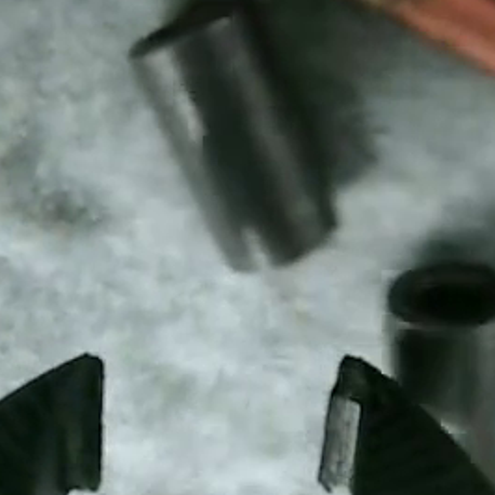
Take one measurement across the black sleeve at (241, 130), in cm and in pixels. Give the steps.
Physical size ≈ 1.8 cm
Edges: (178, 161), (300, 102)
Size in pixels = √((300 - 178)² + (161 - 102)²) = 136 px
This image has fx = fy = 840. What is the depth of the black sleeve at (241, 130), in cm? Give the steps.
Distance = focal length · physical size / size in pixels = 840 · 1.8 / 136 = 11.1 cm
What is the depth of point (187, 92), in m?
0.106
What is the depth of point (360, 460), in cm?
10.3
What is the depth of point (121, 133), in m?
0.127
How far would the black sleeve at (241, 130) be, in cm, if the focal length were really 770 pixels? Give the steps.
Distance = focal length · physical size / size in pixels = 770 · 1.8 / 136 = 10.2 cm
